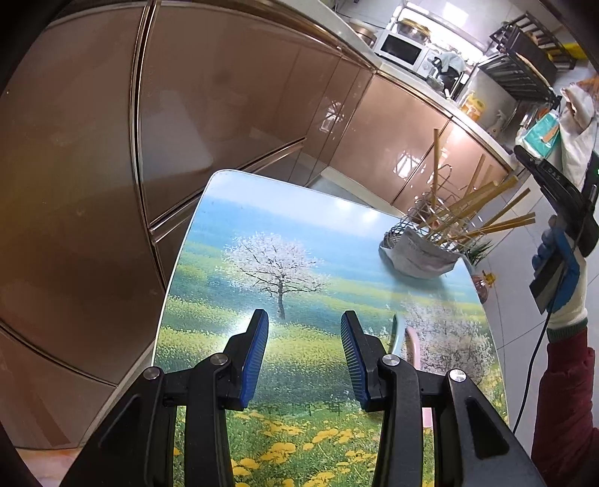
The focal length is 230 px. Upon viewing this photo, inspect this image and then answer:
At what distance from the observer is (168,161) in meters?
0.248

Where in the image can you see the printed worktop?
(300, 240)

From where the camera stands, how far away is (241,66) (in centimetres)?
23.6

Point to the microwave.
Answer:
(399, 49)

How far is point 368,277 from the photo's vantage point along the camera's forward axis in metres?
0.331

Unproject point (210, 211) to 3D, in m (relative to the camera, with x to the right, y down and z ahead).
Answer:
(-0.130, -0.061, 0.298)

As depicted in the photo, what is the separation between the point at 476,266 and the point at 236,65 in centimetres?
136.5

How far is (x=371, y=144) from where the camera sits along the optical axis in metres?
1.120

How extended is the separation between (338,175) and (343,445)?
1.355m

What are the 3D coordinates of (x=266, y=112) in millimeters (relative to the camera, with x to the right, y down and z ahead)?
(-73, -278, 384)

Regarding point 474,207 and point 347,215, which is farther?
point 347,215

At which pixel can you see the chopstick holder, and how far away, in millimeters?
(423,244), 309 millimeters

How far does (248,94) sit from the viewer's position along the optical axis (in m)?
0.299

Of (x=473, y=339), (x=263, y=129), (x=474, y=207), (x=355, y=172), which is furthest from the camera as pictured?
(x=355, y=172)

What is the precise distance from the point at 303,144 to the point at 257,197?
0.434 meters

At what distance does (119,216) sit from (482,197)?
1.445 ft

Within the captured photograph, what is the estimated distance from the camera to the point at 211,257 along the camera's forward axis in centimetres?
25.7

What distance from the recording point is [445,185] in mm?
1064

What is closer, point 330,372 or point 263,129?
point 330,372

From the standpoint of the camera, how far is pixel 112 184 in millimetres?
181
